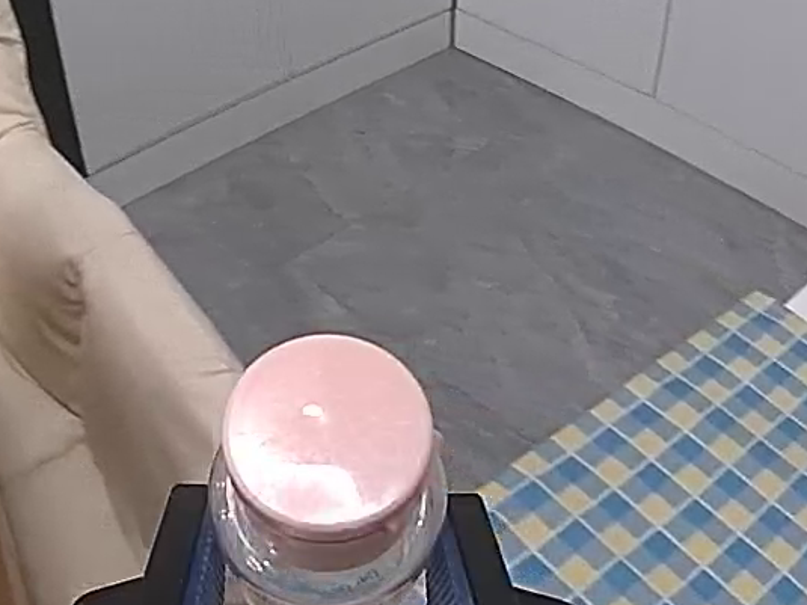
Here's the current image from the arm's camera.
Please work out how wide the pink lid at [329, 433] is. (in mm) Looks like 21 mm.
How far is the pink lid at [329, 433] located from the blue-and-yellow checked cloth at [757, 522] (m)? Looks like 0.385 m.
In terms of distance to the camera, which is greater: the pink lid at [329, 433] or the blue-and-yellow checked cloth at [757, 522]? Probably the blue-and-yellow checked cloth.
